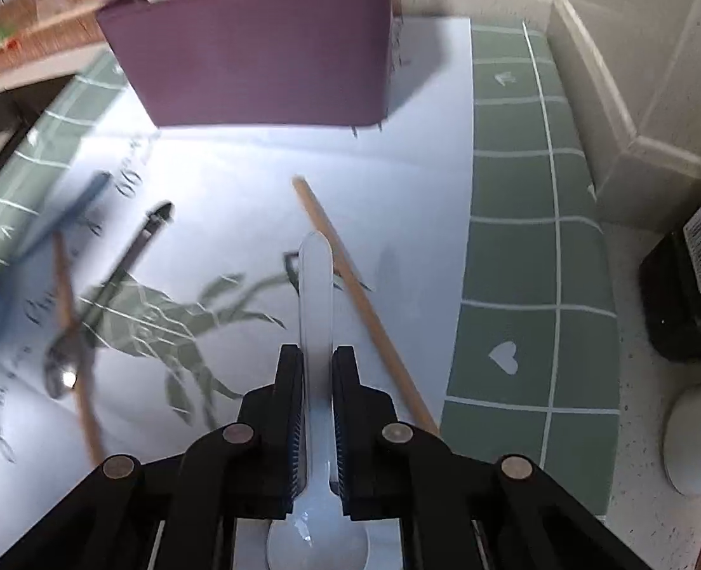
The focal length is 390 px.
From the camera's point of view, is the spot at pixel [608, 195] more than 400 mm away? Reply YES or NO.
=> NO
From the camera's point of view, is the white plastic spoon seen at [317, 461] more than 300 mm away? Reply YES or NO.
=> NO
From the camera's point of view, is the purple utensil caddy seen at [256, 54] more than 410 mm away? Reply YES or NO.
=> NO
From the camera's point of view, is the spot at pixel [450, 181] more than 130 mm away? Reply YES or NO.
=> YES
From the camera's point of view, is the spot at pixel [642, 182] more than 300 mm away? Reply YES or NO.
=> NO
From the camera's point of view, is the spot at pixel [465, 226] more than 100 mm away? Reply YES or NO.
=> YES
